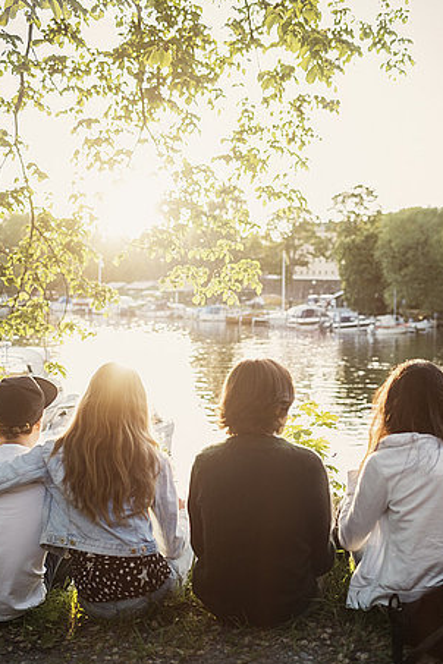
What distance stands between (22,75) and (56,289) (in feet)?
6.26

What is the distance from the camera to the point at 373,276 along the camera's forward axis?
7788 centimetres

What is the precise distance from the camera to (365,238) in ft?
255

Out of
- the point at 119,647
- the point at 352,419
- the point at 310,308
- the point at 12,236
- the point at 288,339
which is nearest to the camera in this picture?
the point at 119,647

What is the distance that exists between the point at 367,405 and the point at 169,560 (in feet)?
92.7

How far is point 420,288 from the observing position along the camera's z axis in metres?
69.8

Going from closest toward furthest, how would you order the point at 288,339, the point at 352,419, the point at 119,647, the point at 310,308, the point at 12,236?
the point at 119,647
the point at 12,236
the point at 352,419
the point at 288,339
the point at 310,308

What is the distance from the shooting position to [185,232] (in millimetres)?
7284

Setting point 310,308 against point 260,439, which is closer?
point 260,439

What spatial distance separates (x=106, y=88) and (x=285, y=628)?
5.47 m

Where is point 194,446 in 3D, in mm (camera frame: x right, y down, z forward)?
(-846, 3571, 24115)

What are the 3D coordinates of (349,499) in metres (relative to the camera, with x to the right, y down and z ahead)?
(0.63, 0.82, 3.76)

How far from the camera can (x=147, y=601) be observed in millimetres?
3825

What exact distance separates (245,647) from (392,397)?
1336 millimetres

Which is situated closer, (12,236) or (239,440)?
(239,440)

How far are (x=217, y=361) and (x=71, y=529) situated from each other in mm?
44126

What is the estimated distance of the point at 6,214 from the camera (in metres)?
6.59

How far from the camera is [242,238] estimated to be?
771cm

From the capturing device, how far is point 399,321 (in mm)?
68952

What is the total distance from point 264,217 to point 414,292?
6449 centimetres

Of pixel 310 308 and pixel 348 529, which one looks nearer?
pixel 348 529

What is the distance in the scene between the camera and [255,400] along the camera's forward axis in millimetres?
3641

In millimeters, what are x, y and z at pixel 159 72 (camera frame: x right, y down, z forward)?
(-561, -2337, 7045)
